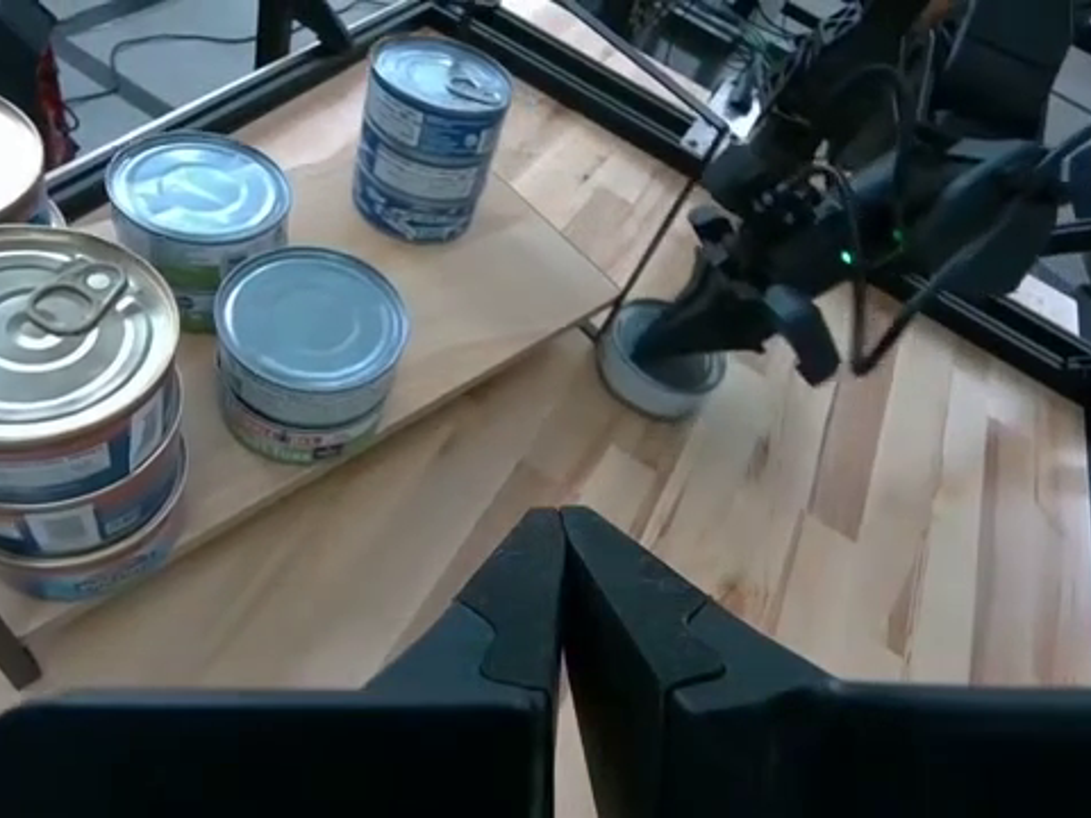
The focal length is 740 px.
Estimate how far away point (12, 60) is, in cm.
130.6
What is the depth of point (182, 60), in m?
2.010
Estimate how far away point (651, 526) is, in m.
0.457
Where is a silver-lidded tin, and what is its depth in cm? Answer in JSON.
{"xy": [17, 326], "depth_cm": 22.6}
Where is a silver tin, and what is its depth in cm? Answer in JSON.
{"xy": [662, 389], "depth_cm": 49.4}
